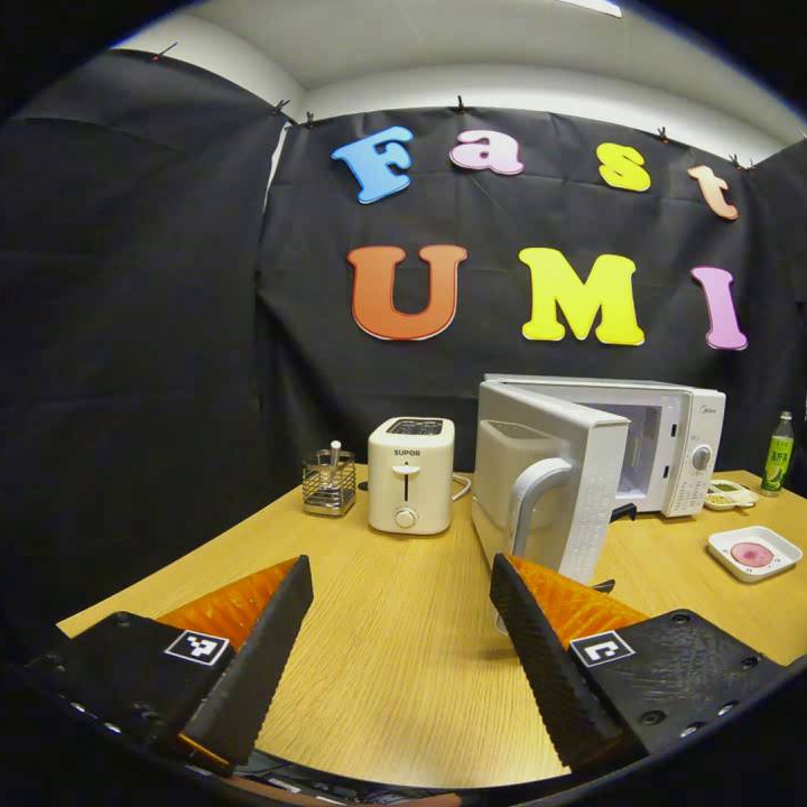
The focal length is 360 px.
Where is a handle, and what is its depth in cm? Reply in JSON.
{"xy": [549, 472], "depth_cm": 21.1}
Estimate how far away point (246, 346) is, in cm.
88.9
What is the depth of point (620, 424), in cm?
18.7
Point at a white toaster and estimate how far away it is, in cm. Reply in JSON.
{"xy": [410, 444], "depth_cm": 49.9}
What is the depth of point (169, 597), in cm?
28.9
